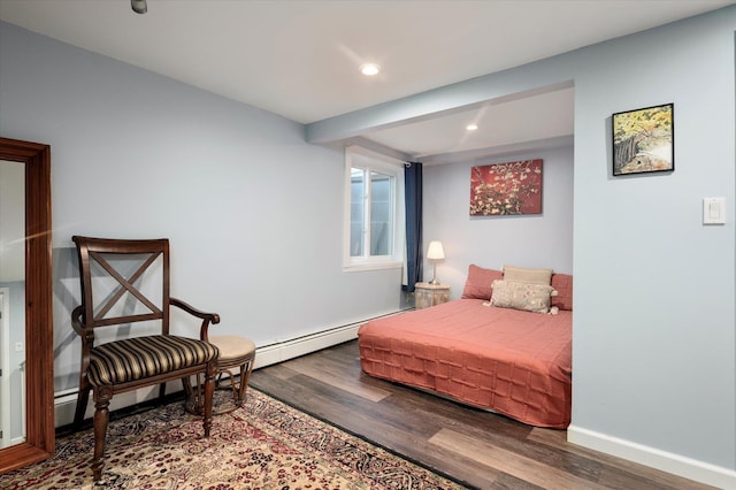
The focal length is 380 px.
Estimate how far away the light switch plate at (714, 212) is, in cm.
182.2
